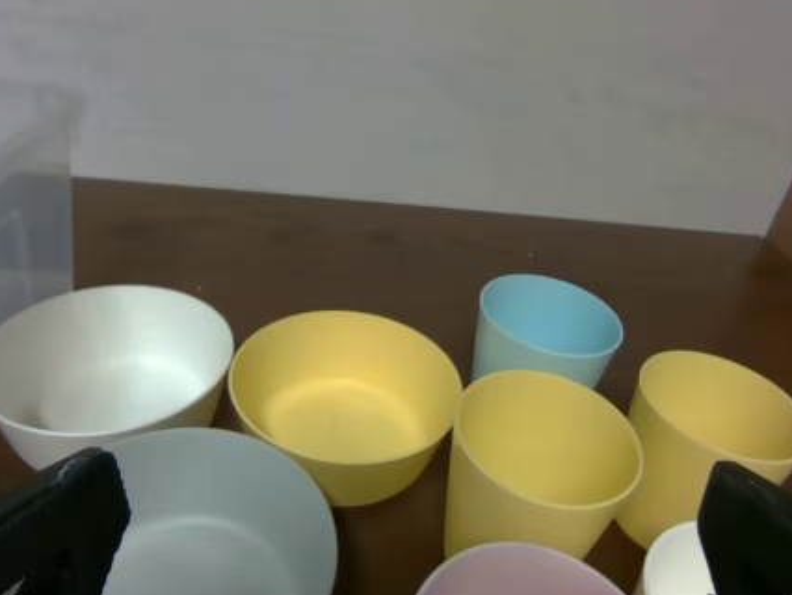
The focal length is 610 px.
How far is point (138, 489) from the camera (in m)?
0.257
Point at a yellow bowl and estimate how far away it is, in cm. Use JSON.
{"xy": [344, 383], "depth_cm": 36.7}
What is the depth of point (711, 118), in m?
0.598
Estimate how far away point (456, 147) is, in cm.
59.2
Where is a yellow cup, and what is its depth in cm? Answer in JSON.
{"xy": [547, 458], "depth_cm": 28.3}
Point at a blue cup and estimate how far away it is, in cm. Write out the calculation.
Pixel: (551, 328)
Edges: (478, 326), (621, 333)
Apparent size = sqrt((621 - 478)**2 + (333 - 326)**2) = 143 px
Real size ~ 7.5 cm
Distance = focal length * real size / apparent size = 610 * 7.5 / 143 = 32.0 cm
